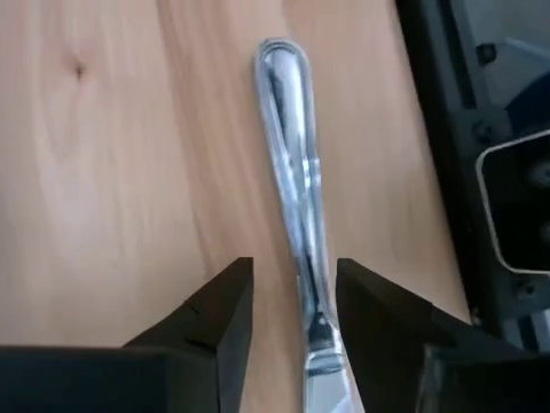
In this photo, of the black frame rail at pixel (x=440, y=150) and the spot at (x=122, y=240), the one closer to the camera is the spot at (x=122, y=240).
In camera coordinates, the spot at (x=182, y=168) has a depth of 123 mm.
From the viewpoint of this photo, the spot at (x=460, y=71) is 153 mm away.
